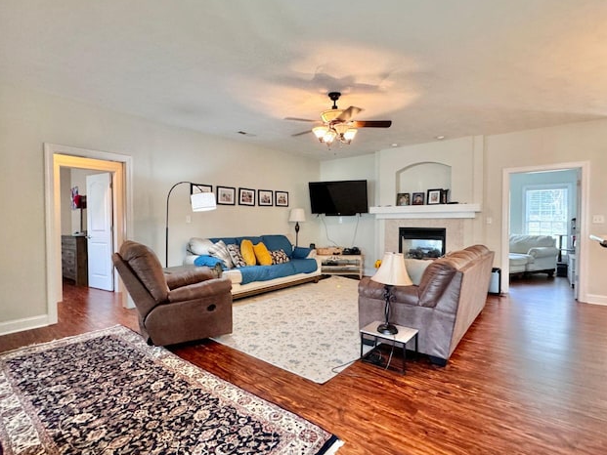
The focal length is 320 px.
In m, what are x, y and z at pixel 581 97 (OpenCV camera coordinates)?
(3.25, -1.53, 3.73)

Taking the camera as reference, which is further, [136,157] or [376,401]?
[136,157]

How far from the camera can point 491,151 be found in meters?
5.51

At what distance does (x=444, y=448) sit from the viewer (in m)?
1.72

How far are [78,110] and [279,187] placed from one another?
371cm

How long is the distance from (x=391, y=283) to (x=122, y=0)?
276 cm

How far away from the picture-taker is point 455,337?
2762 mm

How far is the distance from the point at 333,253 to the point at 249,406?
16.6 ft

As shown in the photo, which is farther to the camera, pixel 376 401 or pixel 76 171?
pixel 76 171

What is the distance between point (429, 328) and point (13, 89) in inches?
191

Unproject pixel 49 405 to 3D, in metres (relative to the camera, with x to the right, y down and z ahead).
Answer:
(-1.68, 1.18, 2.09)

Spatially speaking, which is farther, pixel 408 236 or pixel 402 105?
pixel 408 236

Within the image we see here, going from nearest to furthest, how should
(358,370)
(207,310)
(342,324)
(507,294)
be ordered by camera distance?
(358,370) → (207,310) → (342,324) → (507,294)

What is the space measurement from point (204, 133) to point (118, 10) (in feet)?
10.3

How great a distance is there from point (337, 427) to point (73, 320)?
358cm

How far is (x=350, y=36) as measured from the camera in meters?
2.50

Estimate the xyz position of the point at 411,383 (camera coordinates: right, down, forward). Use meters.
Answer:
(0.82, 1.18, 2.41)

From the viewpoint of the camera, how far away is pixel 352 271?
22.1ft

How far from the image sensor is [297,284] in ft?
19.2

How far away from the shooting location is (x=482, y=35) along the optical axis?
248 cm

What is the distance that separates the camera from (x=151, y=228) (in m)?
4.67

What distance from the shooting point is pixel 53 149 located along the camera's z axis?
145 inches

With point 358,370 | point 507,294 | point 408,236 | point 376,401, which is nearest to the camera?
point 376,401
